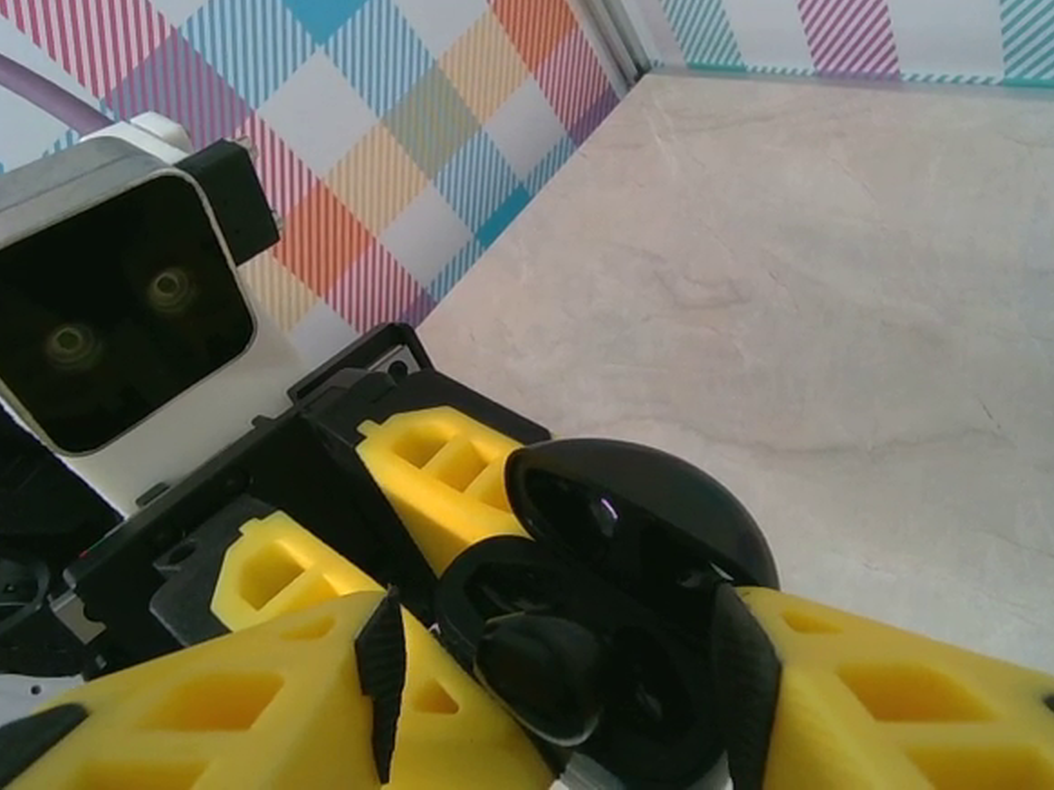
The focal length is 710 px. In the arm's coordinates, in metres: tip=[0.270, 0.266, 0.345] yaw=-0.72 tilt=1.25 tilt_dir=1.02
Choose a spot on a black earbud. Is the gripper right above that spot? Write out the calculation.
Black earbud: at (560, 689)
Going straight down, the gripper lands at: (623, 676)
Offset right in the image ≈ -0.007 m
Offset up in the image ≈ -0.003 m
Image right, in the arm's axes = (cos(yaw), sin(yaw)) = (cos(-0.72), sin(-0.72)) = (0.752, -0.659)
Image up, in the arm's axes = (-sin(yaw), cos(yaw)) = (0.659, 0.752)
Move = offset right * image right + offset up * image up = -0.007 * (0.752, -0.659) + (-0.003) * (0.659, 0.752) = (-0.007, 0.002) m
Target = tip + move = (0.270, 0.266) + (-0.007, 0.002) = (0.263, 0.268) m
Length of the move = sqrt((-0.007)^2 + 0.002^2) = 0.007 m
Lined up (within 0.02 m)? 0.007 < 0.02, so yes
